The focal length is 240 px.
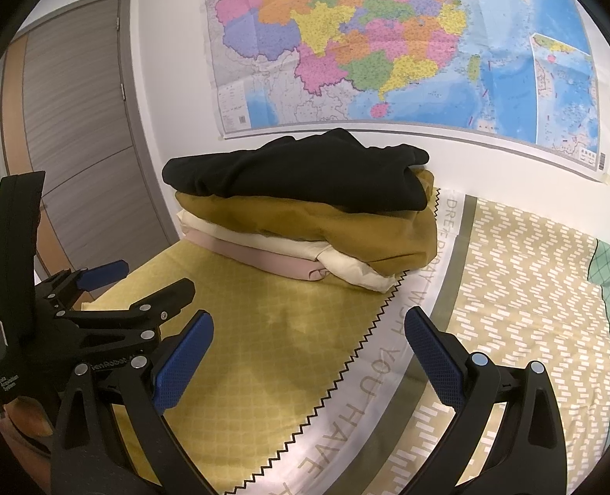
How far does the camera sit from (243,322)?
277mm

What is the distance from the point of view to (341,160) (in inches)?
9.76

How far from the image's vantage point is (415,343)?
0.10 m

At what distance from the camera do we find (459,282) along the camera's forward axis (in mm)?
277

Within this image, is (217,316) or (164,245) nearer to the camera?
(217,316)

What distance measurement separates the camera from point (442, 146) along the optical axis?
33.6 cm

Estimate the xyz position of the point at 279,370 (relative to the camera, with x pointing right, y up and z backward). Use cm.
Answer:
(-2.6, -12.4, -21.8)

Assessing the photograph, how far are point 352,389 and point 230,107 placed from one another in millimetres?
764

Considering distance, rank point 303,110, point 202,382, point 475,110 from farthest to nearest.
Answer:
point 303,110 > point 475,110 > point 202,382

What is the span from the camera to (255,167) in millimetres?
273

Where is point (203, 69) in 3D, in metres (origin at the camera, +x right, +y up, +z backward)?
(-0.349, 0.607, -0.600)

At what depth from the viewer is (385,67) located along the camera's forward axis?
32.9cm

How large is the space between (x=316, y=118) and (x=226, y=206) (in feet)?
1.05

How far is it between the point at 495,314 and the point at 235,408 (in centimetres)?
31.2

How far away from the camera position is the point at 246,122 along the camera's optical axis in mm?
624

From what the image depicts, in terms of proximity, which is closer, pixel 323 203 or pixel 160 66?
pixel 323 203

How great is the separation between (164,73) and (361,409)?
4.265ft

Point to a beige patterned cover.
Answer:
(532,304)

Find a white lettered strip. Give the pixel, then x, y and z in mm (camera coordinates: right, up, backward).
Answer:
[369,390], at (59, -132, -187)
